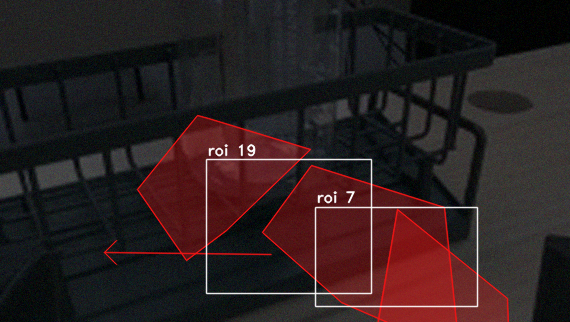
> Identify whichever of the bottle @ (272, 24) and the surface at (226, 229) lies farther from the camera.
surface at (226, 229)
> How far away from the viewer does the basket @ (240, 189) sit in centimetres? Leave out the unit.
27.2
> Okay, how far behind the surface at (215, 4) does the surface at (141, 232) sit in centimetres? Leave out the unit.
4.3
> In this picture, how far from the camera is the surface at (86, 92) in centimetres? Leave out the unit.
238.1
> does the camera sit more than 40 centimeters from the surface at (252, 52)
no
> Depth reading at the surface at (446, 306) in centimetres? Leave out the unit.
28.4
